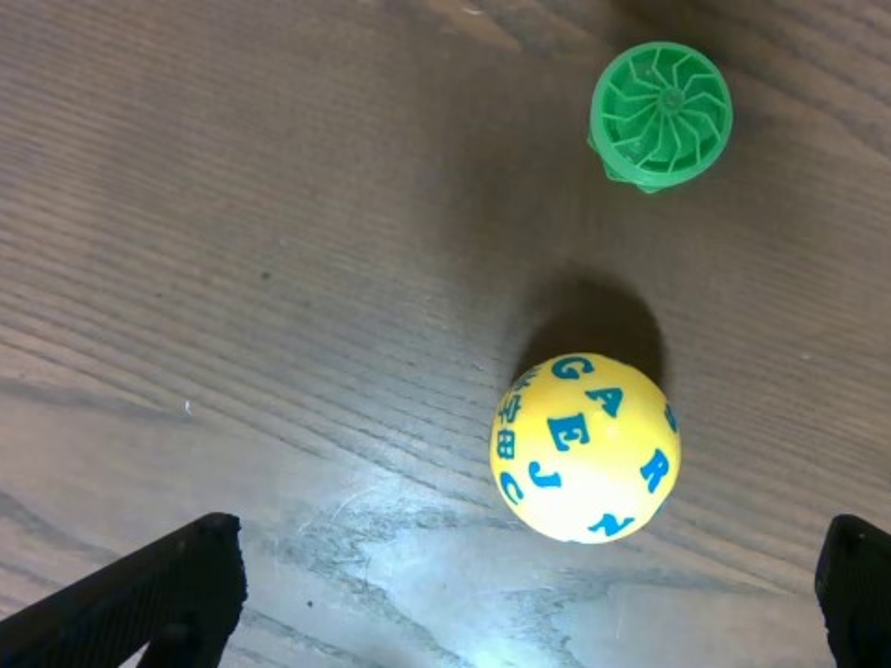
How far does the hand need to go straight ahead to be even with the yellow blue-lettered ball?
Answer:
0.083 meters
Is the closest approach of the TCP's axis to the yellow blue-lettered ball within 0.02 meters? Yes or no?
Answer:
no
